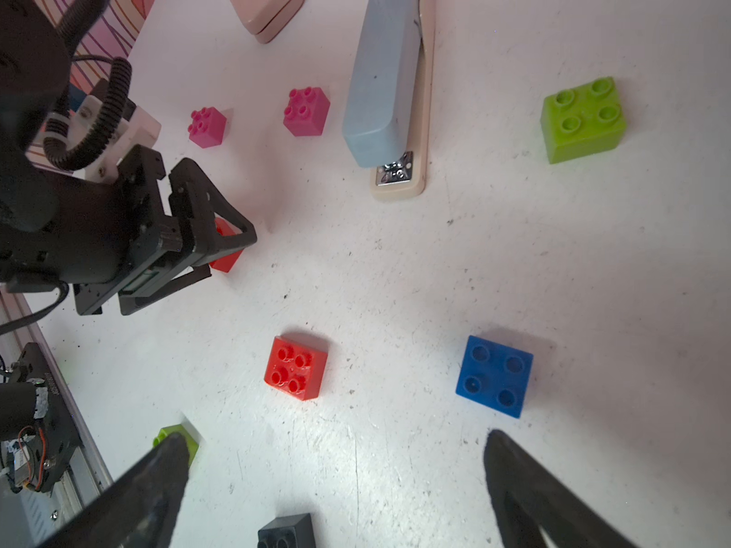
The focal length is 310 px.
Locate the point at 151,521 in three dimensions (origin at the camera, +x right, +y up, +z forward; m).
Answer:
(-0.056, -0.061, 0.076)

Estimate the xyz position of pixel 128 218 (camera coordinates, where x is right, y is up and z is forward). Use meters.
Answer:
(-0.144, 0.031, 0.174)

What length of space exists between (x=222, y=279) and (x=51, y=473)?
0.954 feet

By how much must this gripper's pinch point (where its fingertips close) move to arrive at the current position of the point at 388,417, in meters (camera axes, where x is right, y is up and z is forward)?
(0.022, -0.038, 0.111)

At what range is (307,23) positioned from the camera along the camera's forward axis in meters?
0.323

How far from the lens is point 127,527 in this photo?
0.211 feet

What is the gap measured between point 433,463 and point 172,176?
24.0 cm

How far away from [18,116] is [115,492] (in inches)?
4.64

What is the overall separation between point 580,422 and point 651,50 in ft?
0.674

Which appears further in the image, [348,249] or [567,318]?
[348,249]

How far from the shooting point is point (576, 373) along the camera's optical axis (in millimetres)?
176

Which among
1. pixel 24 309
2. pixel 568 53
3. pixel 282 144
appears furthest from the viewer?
pixel 24 309

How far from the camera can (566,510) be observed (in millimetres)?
67

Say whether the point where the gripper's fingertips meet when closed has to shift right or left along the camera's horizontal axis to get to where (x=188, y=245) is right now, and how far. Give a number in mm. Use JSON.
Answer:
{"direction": "left", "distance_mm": 103}

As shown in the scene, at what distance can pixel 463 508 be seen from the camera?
0.181 metres

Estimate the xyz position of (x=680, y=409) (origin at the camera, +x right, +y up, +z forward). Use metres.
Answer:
(0.147, -0.060, 0.159)

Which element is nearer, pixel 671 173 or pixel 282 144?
pixel 671 173

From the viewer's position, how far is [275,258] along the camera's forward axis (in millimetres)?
271

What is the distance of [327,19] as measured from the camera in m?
0.313

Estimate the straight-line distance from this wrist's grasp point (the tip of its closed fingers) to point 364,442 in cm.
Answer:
12.6

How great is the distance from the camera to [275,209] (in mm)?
283

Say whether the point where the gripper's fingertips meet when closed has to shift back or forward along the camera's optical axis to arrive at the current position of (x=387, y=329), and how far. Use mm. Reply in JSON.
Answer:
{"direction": "forward", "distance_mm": 124}

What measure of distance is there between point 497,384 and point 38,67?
0.232 m

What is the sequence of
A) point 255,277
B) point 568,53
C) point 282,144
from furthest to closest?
point 282,144 > point 255,277 > point 568,53

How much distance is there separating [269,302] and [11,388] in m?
0.359

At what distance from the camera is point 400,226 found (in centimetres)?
23.2
